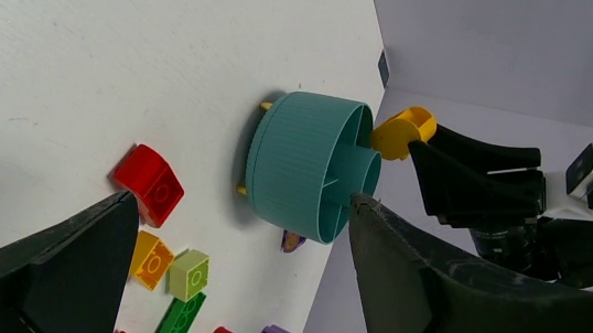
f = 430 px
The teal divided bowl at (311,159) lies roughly 23.7 centimetres from the fingertips.
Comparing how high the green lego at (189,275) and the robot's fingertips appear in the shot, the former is lower.
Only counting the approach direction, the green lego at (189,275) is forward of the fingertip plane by 7.0 centimetres.
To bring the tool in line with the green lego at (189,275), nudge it left.
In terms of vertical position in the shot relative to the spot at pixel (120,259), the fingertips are further up.
